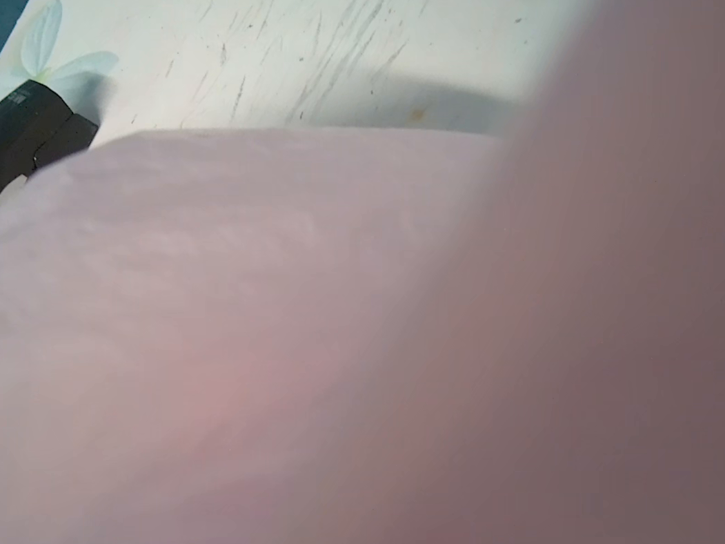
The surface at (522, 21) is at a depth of 7in.
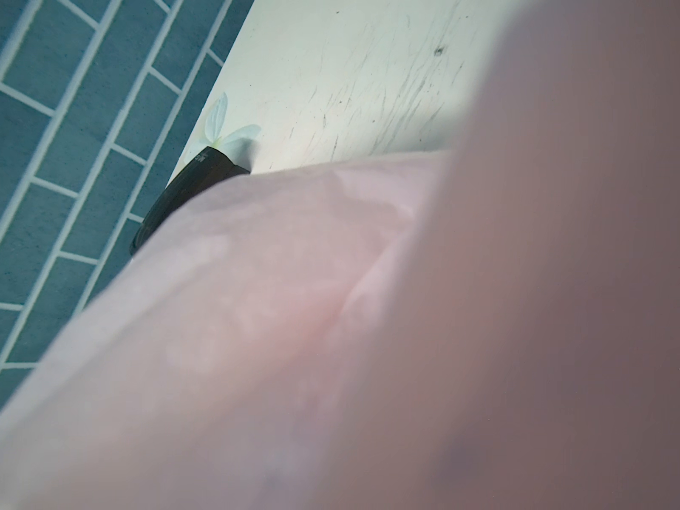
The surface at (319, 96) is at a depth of 9in.
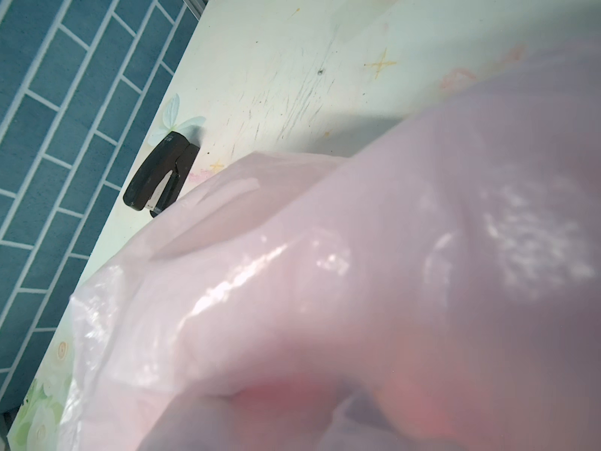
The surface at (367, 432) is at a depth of 3in.
